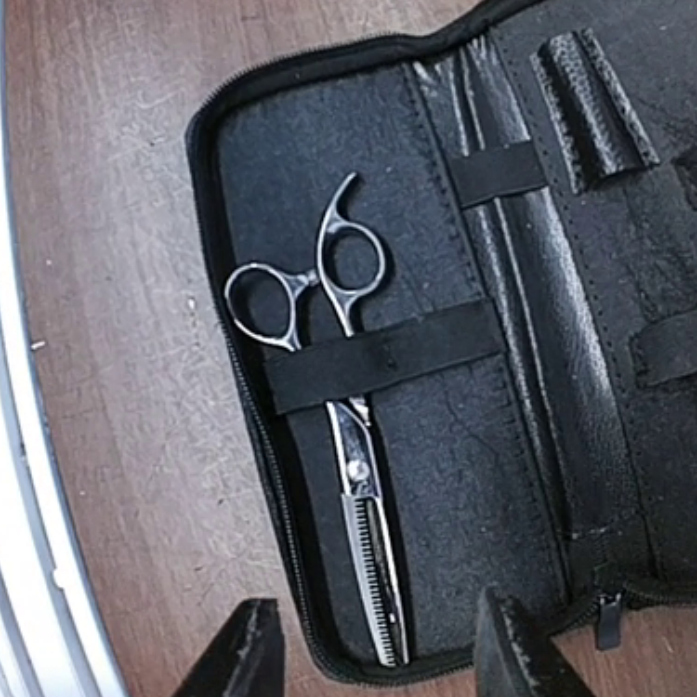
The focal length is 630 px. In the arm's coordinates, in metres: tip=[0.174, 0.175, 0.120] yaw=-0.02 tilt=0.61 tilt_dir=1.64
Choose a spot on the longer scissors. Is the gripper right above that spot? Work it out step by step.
Longer scissors: at (372, 554)
Spot straight below the gripper: (398, 521)
Offset right in the image ≈ -0.009 m
Offset up in the image ≈ -0.010 m
Image right, in the arm's axes = (cos(yaw), sin(yaw)) = (cos(-0.02), sin(-0.02)) = (1.000, -0.020)
Image up, in the arm's axes = (-sin(yaw), cos(yaw)) = (0.020, 1.000)
Move = offset right × image right + offset up × image up = -0.009 × (1.000, -0.020) + (-0.010) × (0.020, 1.000) = (-0.009, -0.010) m
Target = tip + move = (0.174, 0.175) + (-0.009, -0.010) = (0.165, 0.165) m
Distance to move = √((-0.009)² + (-0.010)²) = 0.013 m
Lined up (within 0.02 m)? 0.013 < 0.02, so yes
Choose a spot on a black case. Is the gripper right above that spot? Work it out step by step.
Black case: at (621, 357)
Spot straight below the gripper: (398, 521)
Offset right in the image ≈ 0.073 m
Offset up in the image ≈ 0.050 m
Image right, in the arm's axes = (cos(yaw), sin(yaw)) = (cos(-0.02), sin(-0.02)) = (1.000, -0.020)
Image up, in the arm's axes = (-sin(yaw), cos(yaw)) = (0.020, 1.000)
Move = offset right × image right + offset up × image up = 0.073 × (1.000, -0.020) + 0.050 × (0.020, 1.000) = (0.074, 0.049) m
Target = tip + move = (0.174, 0.175) + (0.074, 0.049) = (0.248, 0.224) m
Distance to move = √(0.074² + 0.049²) = 0.089 m
Lined up (within 0.02 m)? 0.089 ≥ 0.02, so no
